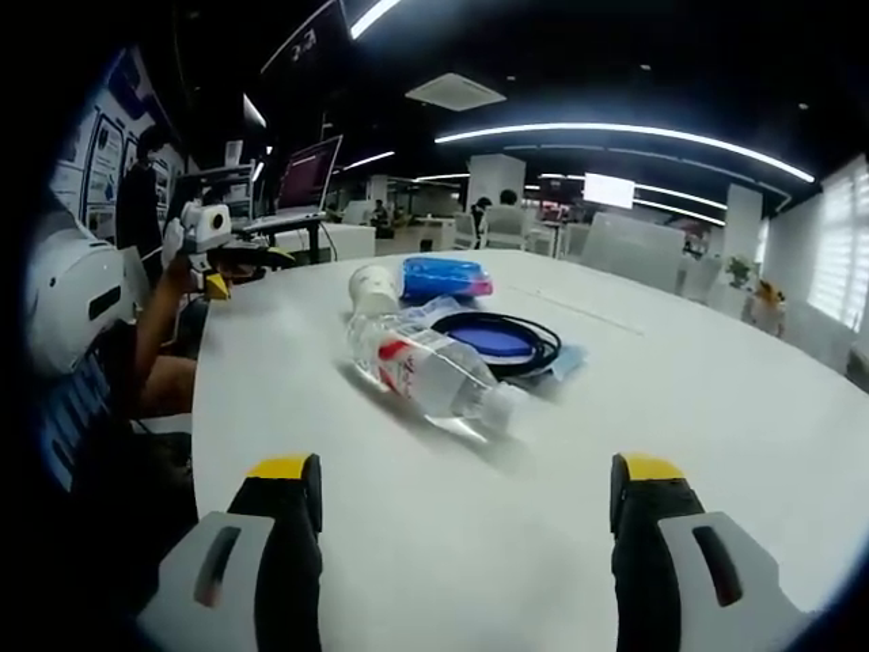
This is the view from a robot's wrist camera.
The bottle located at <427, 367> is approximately 5.6 cm in width.
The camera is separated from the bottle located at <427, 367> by 19.7 cm.
